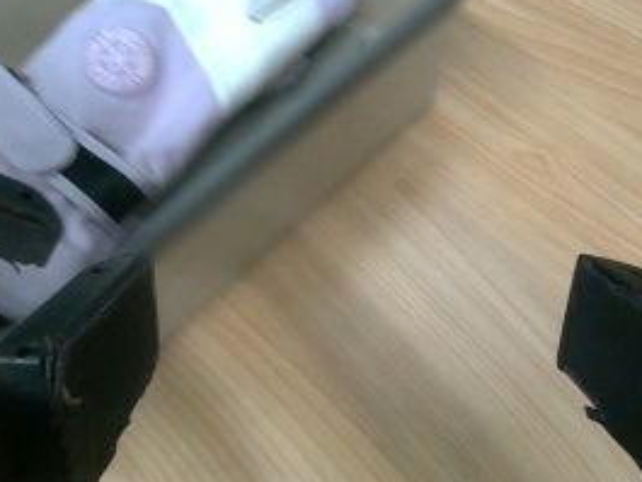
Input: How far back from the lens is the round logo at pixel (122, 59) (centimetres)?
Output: 22.2 cm
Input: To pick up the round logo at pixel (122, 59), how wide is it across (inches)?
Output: 1.1 in
